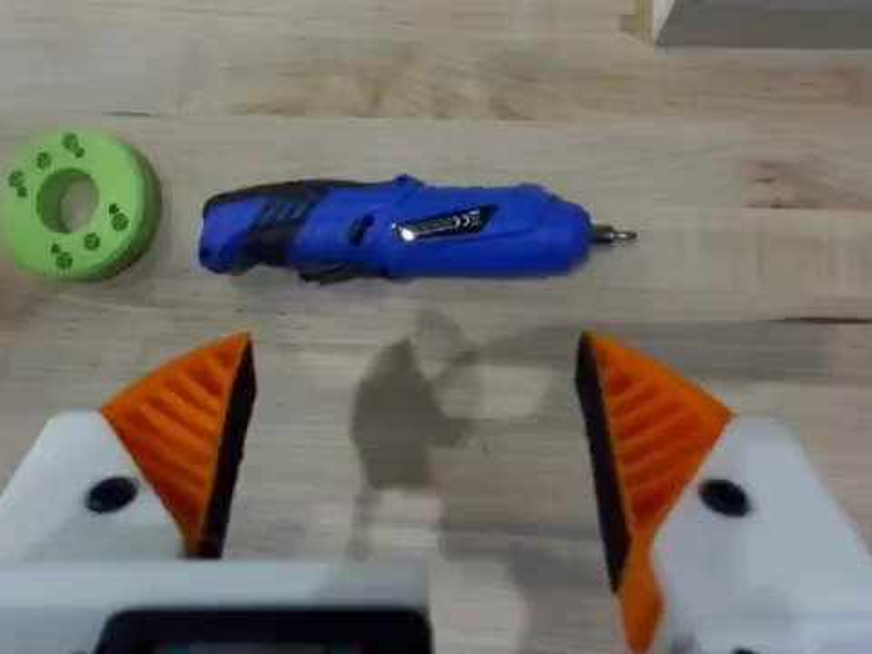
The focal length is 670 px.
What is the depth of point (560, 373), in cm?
35.6
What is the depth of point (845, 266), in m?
0.345
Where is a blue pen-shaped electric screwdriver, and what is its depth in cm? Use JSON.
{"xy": [338, 229], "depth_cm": 33.8}
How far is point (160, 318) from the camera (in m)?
0.384
